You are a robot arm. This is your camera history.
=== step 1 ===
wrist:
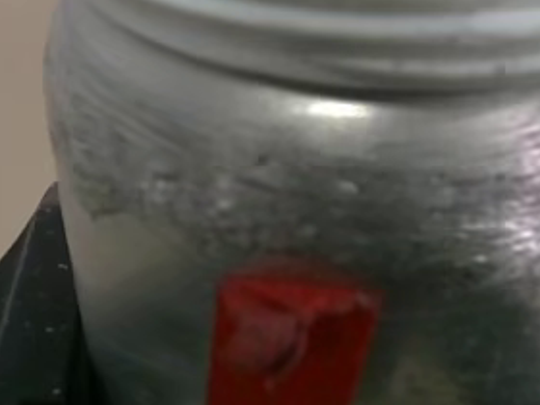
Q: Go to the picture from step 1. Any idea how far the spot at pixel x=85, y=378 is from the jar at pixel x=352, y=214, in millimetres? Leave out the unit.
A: 27
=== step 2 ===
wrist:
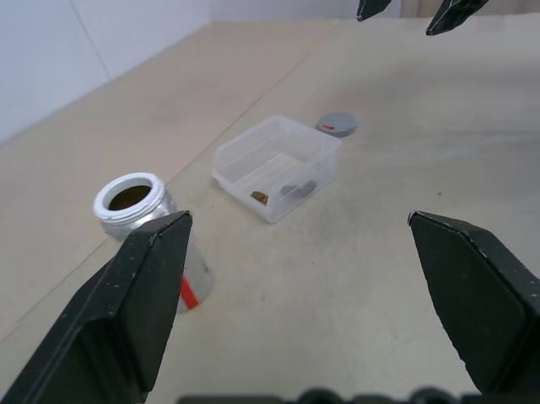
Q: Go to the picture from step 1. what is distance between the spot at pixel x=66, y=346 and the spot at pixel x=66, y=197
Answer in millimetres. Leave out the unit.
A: 12
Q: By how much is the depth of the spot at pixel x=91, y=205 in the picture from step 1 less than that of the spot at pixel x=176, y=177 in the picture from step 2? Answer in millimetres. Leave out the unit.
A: 338
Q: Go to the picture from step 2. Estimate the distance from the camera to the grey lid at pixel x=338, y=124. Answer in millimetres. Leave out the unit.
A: 410
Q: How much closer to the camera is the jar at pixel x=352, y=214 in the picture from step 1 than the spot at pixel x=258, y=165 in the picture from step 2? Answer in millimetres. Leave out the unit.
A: 332
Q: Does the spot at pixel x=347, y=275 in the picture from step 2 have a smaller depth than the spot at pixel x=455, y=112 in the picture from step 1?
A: Nope
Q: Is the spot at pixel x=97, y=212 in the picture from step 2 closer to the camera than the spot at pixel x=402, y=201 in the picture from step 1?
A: Nope
